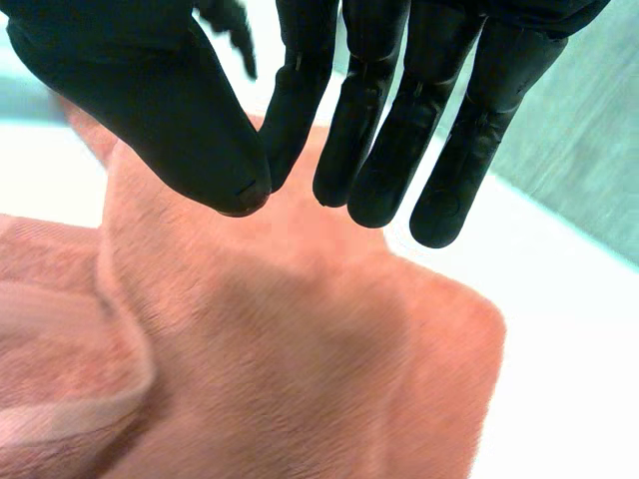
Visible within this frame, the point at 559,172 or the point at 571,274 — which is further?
the point at 559,172

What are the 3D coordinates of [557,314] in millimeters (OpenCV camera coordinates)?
(234, 76, 377)

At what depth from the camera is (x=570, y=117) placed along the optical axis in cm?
62.8

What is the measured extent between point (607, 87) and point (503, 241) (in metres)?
0.336

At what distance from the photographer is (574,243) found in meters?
0.574

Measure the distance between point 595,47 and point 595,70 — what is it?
0.109ft

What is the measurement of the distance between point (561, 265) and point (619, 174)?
237 mm

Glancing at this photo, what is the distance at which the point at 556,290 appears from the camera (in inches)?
16.49

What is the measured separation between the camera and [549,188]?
2.183ft

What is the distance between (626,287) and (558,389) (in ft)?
1.056

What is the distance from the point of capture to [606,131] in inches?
23.53

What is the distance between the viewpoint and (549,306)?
38.4cm

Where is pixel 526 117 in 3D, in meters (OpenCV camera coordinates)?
(0.363, -0.205, 0.672)

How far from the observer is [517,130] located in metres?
0.686

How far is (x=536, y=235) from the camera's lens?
0.538 m

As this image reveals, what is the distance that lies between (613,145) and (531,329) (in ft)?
1.413

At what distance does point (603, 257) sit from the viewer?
57.6cm

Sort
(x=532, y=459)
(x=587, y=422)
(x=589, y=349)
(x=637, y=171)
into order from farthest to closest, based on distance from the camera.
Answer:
(x=637, y=171), (x=589, y=349), (x=587, y=422), (x=532, y=459)

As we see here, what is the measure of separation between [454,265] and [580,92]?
44.7 cm

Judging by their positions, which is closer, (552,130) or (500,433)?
(500,433)

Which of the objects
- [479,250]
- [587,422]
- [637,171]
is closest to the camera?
[587,422]

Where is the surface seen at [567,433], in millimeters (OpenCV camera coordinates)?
(166, 130, 257)

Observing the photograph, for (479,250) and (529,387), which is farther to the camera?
(479,250)
